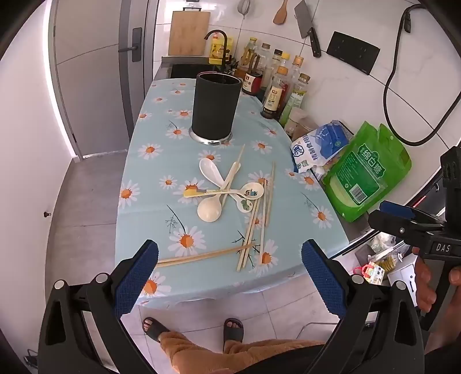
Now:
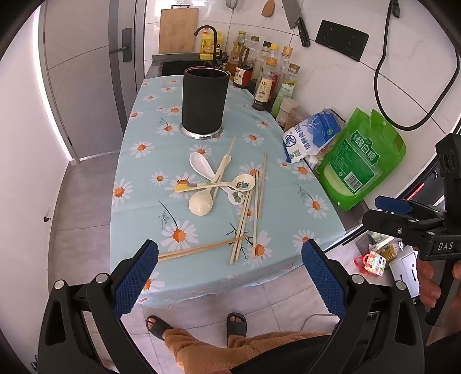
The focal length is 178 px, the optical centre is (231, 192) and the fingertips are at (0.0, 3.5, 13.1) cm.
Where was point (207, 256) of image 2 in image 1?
[214, 262]
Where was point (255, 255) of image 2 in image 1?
[261, 263]
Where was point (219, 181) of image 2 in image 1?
[229, 188]
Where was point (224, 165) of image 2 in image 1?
[234, 172]
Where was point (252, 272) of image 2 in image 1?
[258, 280]
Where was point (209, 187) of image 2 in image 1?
[218, 194]
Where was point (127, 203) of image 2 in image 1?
[134, 206]
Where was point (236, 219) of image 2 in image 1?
[244, 226]
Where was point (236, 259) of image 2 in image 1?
[243, 266]
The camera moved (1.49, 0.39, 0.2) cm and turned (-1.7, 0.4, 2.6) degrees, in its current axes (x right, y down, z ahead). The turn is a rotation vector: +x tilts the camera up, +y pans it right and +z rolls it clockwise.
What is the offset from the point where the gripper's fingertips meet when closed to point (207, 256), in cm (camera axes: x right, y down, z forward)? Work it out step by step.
Match in image 1: (214, 262)
Lens distortion: small
Without the rotation = (214, 262) rotated by (1.7, -0.4, -2.6) degrees = (216, 257)
Shift in x = 216 - 207 = 9 px, too small to triangulate
Estimated depth ~ 27.0 cm
Right of the camera ~ -3.9 cm
Down from the camera ~ 10.2 cm
From the fingertips = (right, down, depth) - fingertips = (-3.9, 10.2, 27.0) - (0.0, 3.5, 13.1) = (-3.9, 6.7, 13.9) cm
Is that point where the fingertips would close? no
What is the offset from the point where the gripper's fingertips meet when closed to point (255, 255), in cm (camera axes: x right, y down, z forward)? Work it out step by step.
Match in image 1: (261, 263)
Lens distortion: small
Without the rotation = (261, 263) rotated by (1.7, -0.4, -2.6) degrees = (262, 255)
Shift in x = 262 - 255 = 7 px, too small to triangulate
Estimated depth ~ 28.2 cm
Right of the camera ~ 3.9 cm
Down from the camera ~ 10.5 cm
From the fingertips = (right, down, depth) - fingertips = (3.9, 10.5, 28.2) - (0.0, 3.5, 13.1) = (3.9, 7.0, 15.1) cm
Is that point where the fingertips would close? no
